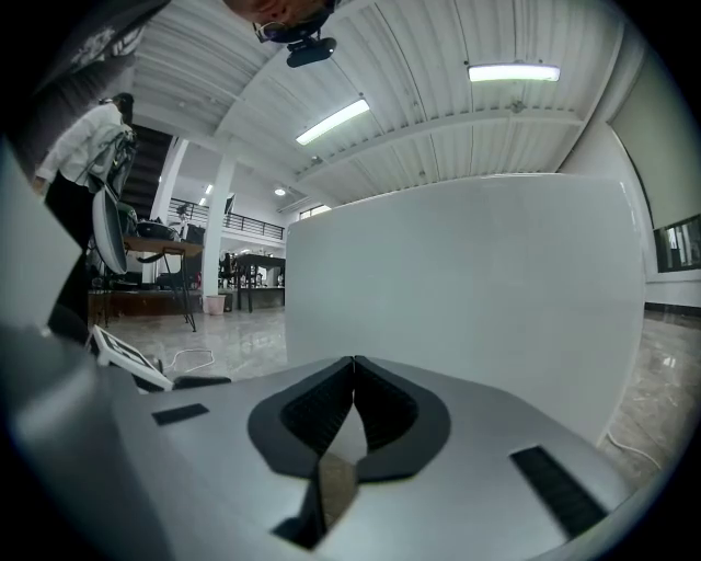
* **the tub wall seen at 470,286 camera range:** 0.201 m.
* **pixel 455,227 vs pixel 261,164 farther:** Pixel 261,164.
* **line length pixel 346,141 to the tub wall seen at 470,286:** 3.569 m.
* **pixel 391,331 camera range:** 0.262 m.
